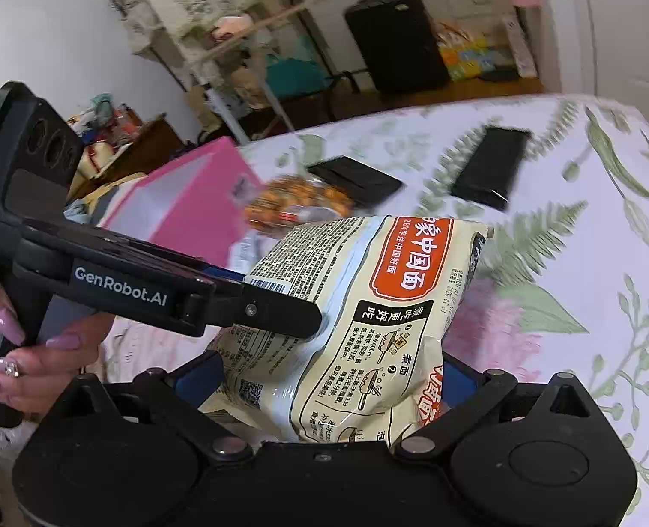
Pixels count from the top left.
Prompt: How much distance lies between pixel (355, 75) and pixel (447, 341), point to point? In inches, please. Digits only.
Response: 70.1

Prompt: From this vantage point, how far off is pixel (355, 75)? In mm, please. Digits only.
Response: 1588

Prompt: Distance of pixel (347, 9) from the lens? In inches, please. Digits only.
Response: 44.9

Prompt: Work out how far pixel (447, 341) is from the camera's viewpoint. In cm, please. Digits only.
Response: 21.0

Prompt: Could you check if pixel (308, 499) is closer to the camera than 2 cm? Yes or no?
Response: No.

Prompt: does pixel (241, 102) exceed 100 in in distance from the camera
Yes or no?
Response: No.

